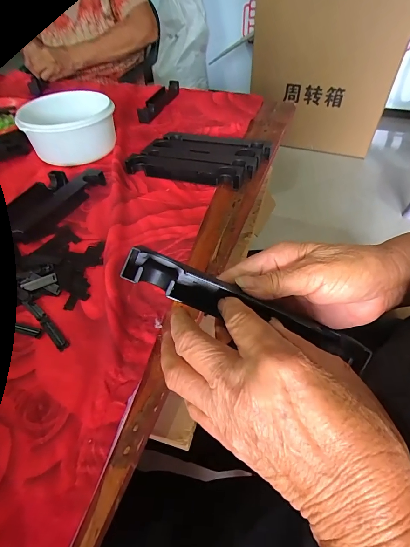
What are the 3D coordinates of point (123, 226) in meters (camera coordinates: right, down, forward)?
(-0.111, -0.064, 0.415)

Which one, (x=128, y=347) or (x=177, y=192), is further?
(x=177, y=192)

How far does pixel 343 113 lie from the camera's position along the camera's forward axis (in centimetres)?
141.1

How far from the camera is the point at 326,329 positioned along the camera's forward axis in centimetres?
25.7

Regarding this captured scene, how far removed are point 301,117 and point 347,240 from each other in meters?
0.626

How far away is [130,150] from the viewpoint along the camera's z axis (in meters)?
0.579

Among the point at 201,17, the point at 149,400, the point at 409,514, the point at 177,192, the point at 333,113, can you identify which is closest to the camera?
the point at 409,514

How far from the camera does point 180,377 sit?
18.0 cm

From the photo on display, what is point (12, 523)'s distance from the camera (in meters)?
0.214

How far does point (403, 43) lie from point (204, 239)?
5.233ft

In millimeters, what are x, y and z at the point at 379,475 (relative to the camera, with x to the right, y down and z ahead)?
(76, 87, 132)

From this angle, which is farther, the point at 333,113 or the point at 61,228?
the point at 333,113

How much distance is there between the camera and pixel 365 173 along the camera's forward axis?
138.4 cm

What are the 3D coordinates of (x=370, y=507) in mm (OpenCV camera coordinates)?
(70, 99, 129)

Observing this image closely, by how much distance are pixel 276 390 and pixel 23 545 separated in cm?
20.9

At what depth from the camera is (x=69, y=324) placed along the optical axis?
32.1 cm

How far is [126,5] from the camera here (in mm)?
852

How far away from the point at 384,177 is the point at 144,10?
115.3 cm

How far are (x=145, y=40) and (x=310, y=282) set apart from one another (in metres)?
0.970

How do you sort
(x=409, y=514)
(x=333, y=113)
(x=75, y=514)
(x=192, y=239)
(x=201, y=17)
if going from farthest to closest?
1. (x=201, y=17)
2. (x=333, y=113)
3. (x=192, y=239)
4. (x=75, y=514)
5. (x=409, y=514)

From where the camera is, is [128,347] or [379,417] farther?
[128,347]

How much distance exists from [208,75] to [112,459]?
1.954 m

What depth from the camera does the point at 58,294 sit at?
1.120 feet
